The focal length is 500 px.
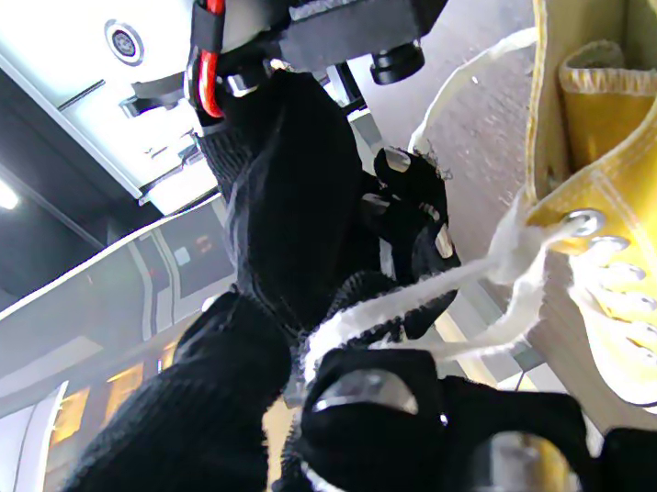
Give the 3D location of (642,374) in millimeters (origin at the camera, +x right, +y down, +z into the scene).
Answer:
(126, 51, 181)

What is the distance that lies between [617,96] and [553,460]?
0.327 feet

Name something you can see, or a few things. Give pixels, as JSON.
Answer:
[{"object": "white lace strand", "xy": [415, 301]}]

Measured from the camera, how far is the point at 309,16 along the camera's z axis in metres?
0.173

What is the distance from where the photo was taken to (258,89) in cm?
18.4

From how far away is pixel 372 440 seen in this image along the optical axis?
64 millimetres

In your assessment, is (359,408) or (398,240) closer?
(359,408)

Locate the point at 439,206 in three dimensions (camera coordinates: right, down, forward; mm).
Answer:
(47, -16, 208)

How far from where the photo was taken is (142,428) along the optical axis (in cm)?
6.7

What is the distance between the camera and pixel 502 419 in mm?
62

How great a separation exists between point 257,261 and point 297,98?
6.2 centimetres

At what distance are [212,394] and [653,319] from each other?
15.2 centimetres

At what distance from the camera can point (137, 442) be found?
0.065m

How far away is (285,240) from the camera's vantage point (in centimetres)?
17.1

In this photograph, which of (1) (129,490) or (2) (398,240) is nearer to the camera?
(1) (129,490)

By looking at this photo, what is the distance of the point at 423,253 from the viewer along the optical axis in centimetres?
20.0

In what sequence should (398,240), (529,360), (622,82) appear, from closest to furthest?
(622,82) → (398,240) → (529,360)
